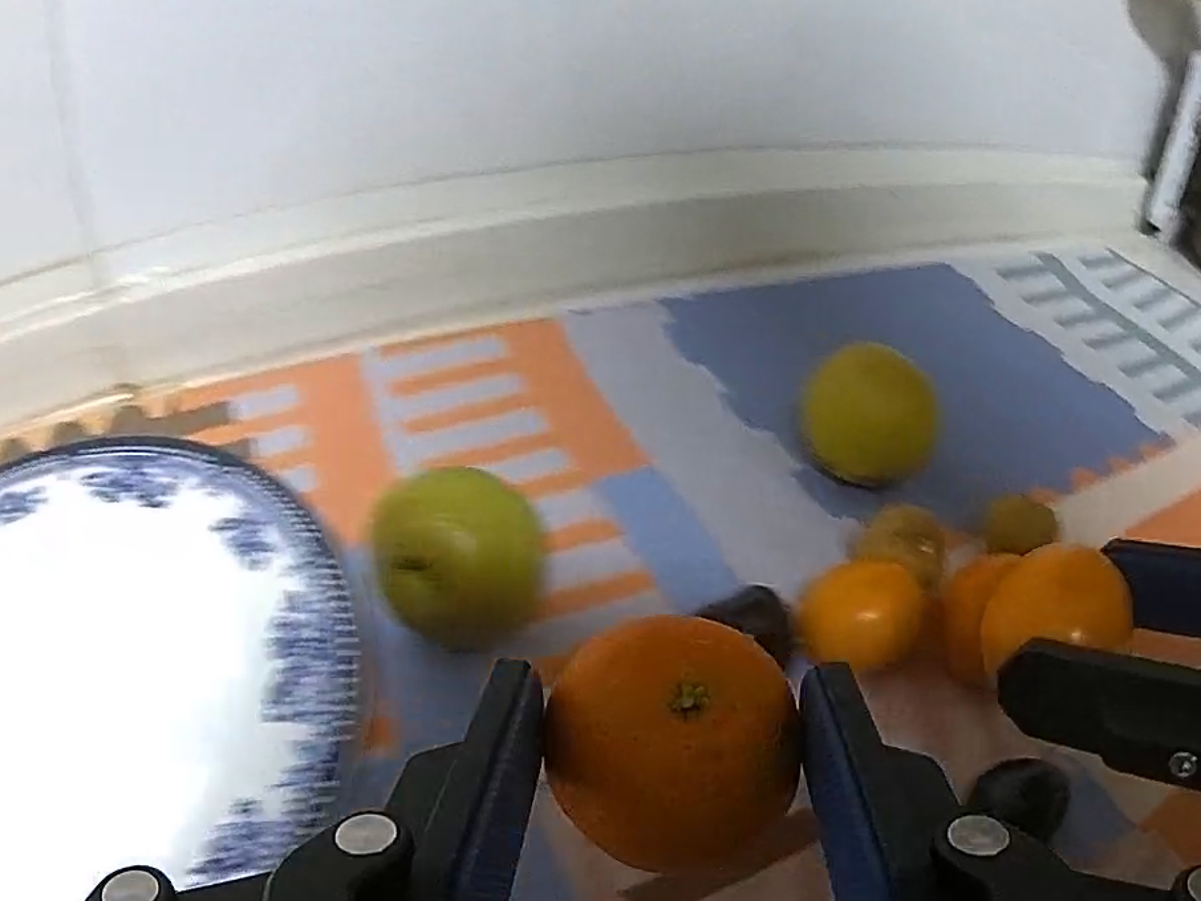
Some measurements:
Is the yellow-green fruit at (867, 415) skinnier than 0.02 m? no
To end up at the blue-and-white plate at (100, 661), should the yellow-green fruit at (867, 415) be nudged left or right? left
With the green apple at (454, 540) as the goal, is the required motion of the blue-and-white plate at (100, 661) to the left or to the right in the image? right
To get the yellow-green fruit at (867, 415) onto the blue-and-white plate at (100, 661), is the required image direction down or up? down
